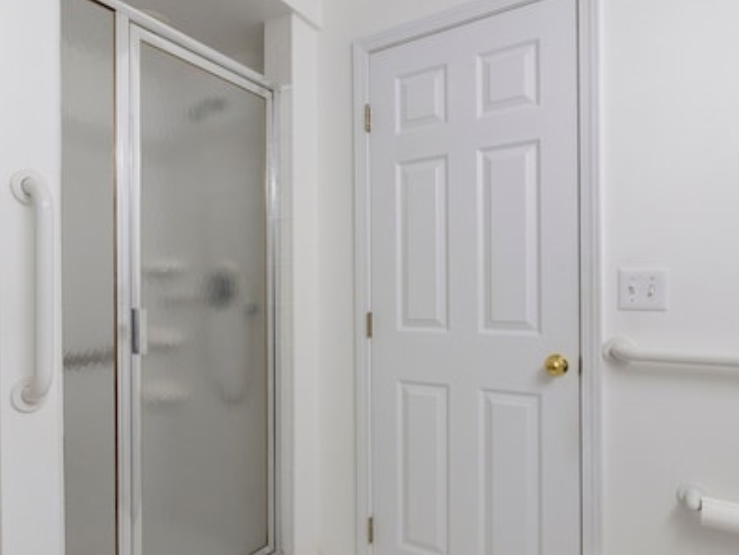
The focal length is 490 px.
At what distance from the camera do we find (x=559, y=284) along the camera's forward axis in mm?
1439

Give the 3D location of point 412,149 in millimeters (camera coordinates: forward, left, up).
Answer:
(1680, -139, 427)

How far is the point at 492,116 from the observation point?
1.55 meters

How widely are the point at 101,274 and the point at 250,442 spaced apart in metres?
0.82

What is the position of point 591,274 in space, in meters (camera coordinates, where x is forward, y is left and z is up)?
(1.39, -0.61, 0.00)

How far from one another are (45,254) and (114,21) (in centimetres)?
70

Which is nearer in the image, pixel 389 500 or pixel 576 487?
pixel 576 487

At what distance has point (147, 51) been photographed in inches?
53.5

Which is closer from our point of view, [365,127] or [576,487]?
[576,487]

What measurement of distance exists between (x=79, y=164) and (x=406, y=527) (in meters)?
1.50

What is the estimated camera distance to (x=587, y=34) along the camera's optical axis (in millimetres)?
1423

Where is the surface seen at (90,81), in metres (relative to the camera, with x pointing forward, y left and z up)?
(1.21, 0.71, 0.49)

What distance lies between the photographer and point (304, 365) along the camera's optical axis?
1.82m

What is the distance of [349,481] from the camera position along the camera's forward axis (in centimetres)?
178

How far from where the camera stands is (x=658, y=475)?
1318 millimetres

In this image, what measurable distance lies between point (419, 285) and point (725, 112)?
3.01 ft

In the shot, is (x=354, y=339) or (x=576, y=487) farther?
(x=354, y=339)

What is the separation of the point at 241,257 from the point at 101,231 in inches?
20.5

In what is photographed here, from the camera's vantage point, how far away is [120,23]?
4.21ft

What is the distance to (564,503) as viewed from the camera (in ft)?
4.64

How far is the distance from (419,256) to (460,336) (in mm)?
299
